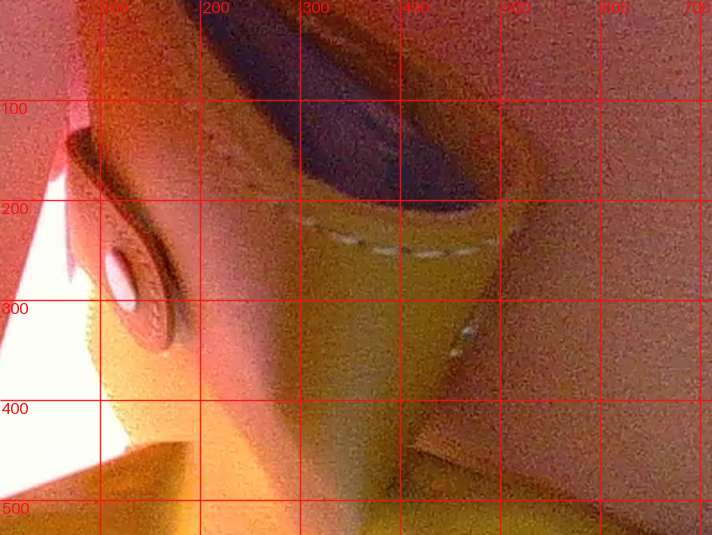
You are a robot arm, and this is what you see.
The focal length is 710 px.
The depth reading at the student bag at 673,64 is 2 inches.
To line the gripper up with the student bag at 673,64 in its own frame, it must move 2 inches up.
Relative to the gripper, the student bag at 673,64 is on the right.
